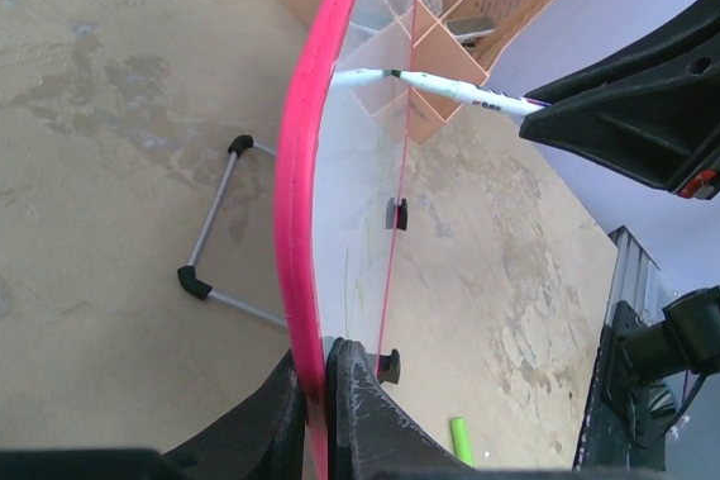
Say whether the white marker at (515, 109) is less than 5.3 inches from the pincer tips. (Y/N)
N
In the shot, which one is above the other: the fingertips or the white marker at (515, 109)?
the white marker at (515, 109)
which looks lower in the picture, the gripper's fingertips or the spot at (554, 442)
the spot at (554, 442)
